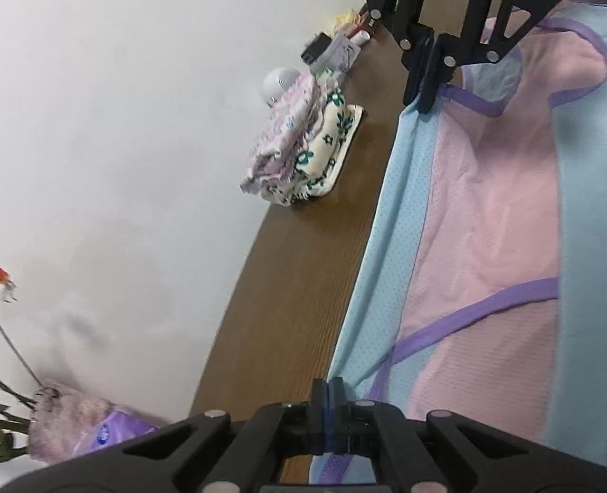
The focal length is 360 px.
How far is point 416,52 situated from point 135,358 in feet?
1.826

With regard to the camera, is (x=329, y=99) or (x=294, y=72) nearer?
(x=329, y=99)

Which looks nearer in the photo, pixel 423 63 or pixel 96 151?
pixel 423 63

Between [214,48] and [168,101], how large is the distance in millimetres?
164

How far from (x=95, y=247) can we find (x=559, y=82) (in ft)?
2.030

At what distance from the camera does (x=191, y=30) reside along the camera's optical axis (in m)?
0.620

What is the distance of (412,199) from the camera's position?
0.237 meters

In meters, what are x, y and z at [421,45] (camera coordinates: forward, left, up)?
(0.197, -0.073, 0.136)

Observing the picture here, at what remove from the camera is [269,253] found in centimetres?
52.2

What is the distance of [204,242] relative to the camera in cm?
59.2

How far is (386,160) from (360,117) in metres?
0.162

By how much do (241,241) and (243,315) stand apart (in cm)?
17.1

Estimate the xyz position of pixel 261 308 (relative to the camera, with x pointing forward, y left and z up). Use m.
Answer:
(0.447, 0.054, -0.078)

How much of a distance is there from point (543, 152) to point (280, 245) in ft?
1.204

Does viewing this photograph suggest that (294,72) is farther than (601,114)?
Yes

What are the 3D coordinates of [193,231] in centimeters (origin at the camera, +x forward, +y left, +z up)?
(58.5, 18.7, 3.0)

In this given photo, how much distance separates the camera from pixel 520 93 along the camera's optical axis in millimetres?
216

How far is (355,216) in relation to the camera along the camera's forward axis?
13.98 inches

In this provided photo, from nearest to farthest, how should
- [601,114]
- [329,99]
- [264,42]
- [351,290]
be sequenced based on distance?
[601,114]
[351,290]
[329,99]
[264,42]

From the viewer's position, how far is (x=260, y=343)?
397 millimetres

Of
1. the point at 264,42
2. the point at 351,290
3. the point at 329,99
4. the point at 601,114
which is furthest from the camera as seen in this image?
the point at 264,42

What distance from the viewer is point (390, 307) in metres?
0.222

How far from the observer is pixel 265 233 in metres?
0.588
